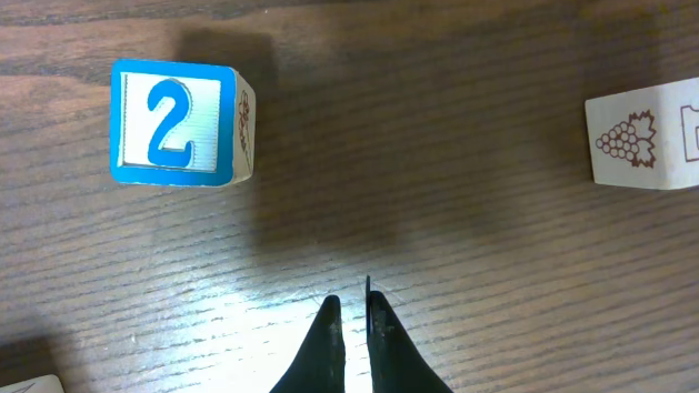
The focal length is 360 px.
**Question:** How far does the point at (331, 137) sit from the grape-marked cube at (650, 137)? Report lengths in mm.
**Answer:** 94

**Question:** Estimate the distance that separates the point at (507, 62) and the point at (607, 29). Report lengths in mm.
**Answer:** 39

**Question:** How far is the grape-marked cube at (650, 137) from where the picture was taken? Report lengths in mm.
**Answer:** 103

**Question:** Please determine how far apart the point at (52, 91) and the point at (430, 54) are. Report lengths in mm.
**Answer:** 121

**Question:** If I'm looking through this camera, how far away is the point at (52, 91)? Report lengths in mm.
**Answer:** 111

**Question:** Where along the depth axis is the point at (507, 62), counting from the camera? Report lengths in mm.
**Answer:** 124

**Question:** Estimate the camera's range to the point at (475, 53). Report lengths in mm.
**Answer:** 122

